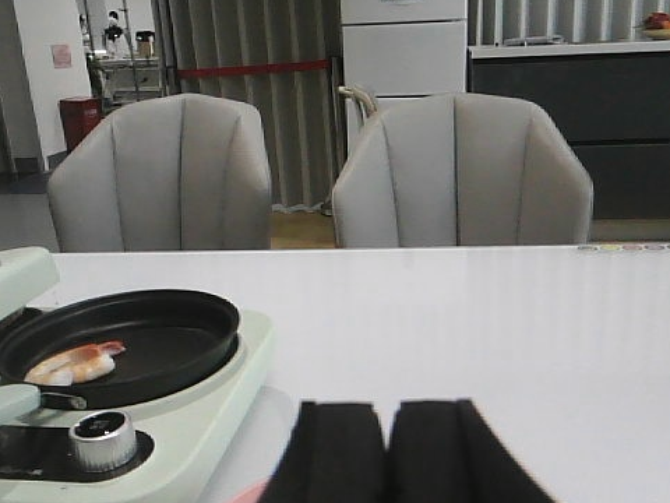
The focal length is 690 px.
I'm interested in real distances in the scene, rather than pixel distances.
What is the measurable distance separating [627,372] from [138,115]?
50.03 inches

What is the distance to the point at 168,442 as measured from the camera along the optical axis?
40.4 centimetres

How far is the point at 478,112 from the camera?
1.393 meters

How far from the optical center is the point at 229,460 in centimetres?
48.3

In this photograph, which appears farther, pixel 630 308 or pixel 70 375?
pixel 630 308

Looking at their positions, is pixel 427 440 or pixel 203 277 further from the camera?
pixel 203 277

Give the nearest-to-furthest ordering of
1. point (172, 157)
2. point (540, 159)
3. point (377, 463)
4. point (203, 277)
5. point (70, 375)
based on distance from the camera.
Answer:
point (377, 463) → point (70, 375) → point (203, 277) → point (540, 159) → point (172, 157)

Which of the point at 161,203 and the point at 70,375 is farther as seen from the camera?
the point at 161,203

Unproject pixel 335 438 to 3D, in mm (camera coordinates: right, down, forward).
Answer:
(0, 27, 98)

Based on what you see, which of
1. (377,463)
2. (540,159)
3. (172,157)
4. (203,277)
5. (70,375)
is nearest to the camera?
(377,463)

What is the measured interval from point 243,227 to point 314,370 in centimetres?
89.8

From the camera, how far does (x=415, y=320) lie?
0.700 metres

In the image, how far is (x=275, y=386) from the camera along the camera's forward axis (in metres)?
0.582

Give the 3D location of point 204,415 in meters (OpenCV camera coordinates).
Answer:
(-0.080, 0.101, 0.429)

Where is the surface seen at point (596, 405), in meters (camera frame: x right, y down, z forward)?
(0.203, 0.120, 0.523)

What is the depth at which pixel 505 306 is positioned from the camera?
0.725 metres

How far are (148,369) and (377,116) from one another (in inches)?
38.13

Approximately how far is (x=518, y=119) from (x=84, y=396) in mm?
1111

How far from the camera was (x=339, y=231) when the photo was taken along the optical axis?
1.313 metres

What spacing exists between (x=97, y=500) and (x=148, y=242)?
1.305 metres

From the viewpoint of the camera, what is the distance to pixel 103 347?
0.530 meters

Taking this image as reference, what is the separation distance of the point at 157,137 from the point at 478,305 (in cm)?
105.0

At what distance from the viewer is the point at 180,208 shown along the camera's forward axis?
5.270 feet
